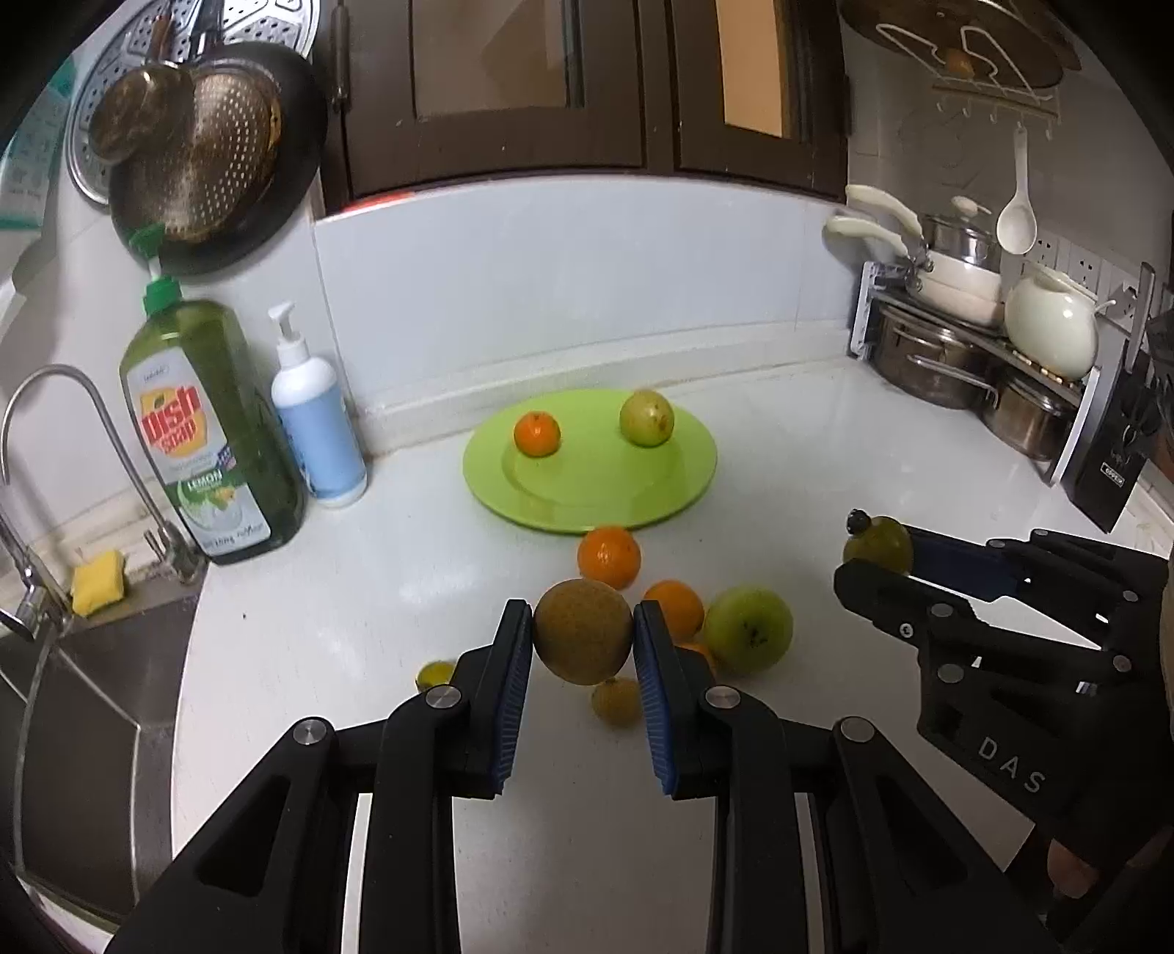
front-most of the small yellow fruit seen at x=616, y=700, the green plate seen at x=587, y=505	The small yellow fruit
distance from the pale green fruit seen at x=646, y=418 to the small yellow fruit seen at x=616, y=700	24.9 cm
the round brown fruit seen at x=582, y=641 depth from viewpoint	11.0 cm
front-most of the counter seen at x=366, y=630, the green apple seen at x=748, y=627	The green apple
